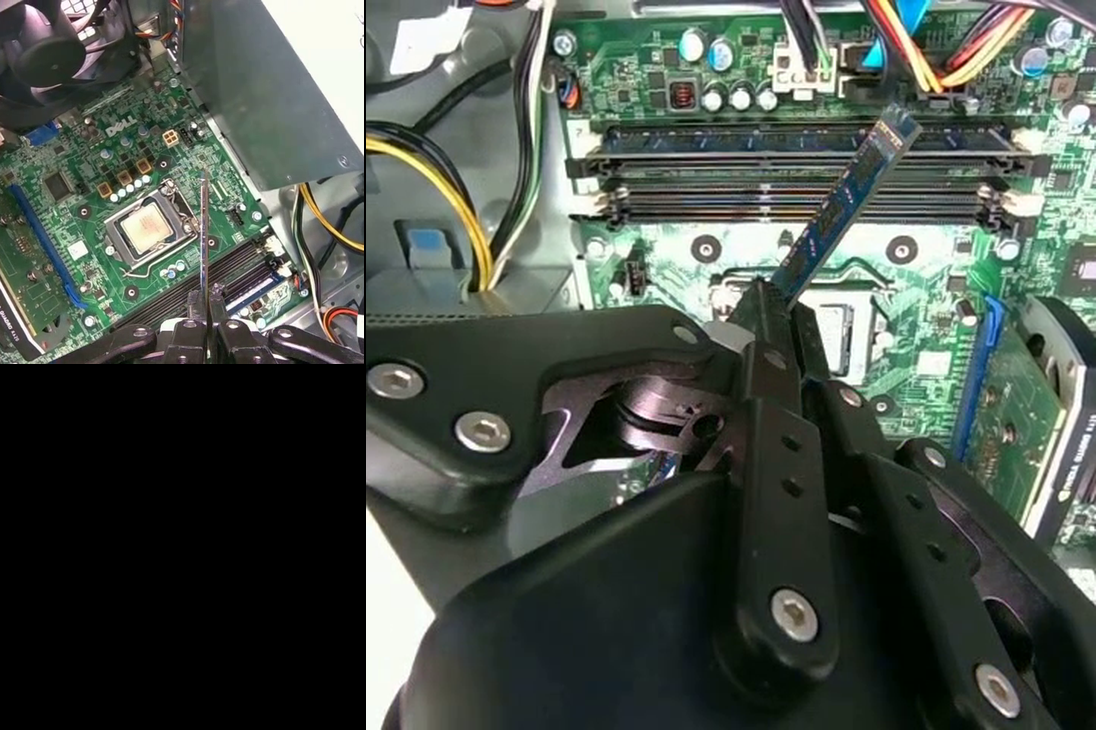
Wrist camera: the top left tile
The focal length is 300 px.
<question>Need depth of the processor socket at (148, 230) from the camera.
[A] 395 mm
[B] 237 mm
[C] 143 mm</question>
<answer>[B]</answer>
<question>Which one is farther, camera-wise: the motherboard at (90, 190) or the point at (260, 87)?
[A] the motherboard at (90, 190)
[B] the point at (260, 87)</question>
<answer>[A]</answer>
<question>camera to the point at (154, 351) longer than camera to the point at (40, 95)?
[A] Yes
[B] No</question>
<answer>[B]</answer>
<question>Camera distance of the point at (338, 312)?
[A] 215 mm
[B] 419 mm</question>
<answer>[A]</answer>
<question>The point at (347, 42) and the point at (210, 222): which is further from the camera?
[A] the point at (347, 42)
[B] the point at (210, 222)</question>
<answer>[B]</answer>
